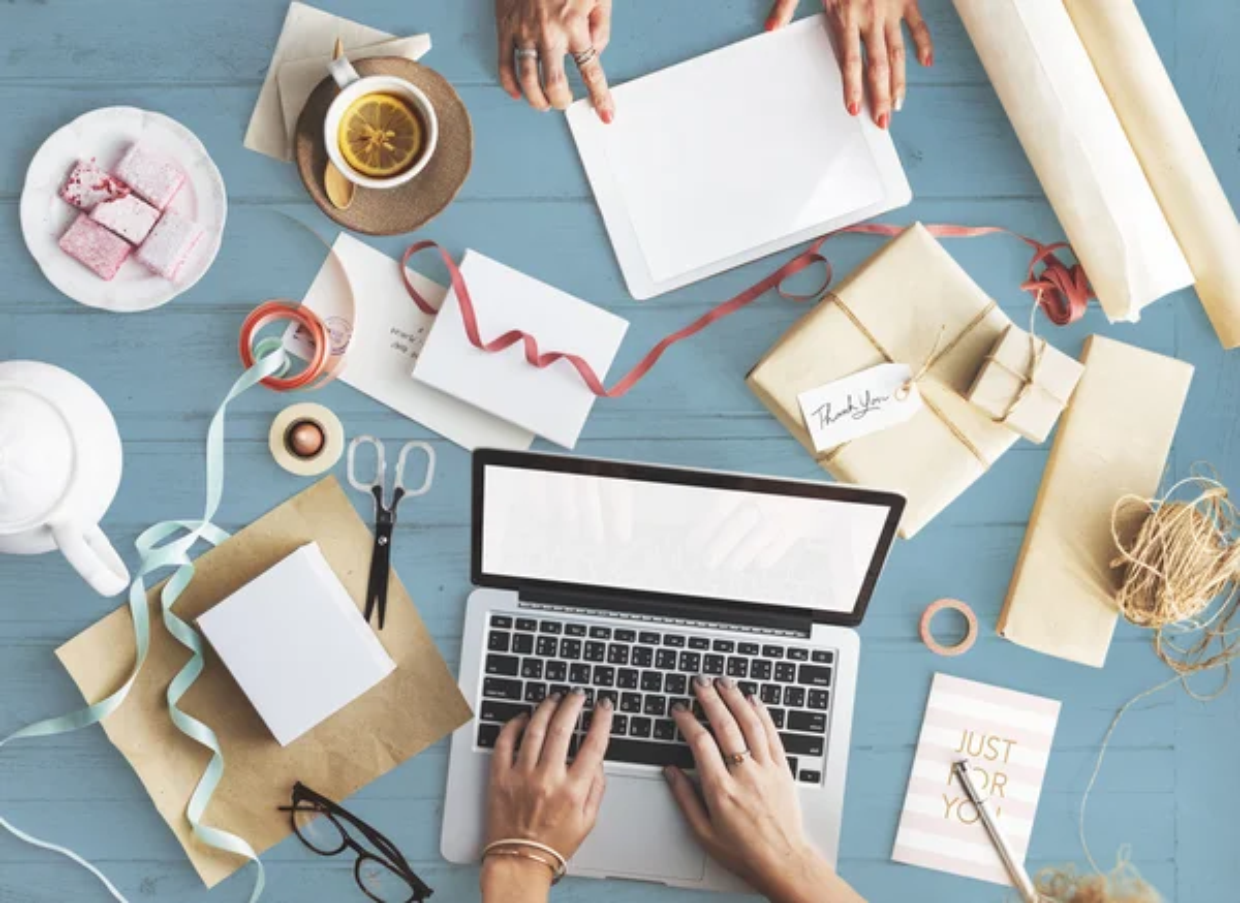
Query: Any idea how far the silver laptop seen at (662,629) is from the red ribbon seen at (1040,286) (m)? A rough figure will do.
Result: 0.4
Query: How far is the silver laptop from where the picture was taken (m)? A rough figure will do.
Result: 1.3
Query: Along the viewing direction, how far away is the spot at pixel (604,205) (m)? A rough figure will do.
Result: 1.3
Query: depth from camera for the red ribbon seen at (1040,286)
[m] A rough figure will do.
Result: 1.3
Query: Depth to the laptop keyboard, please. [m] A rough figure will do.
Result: 1.3
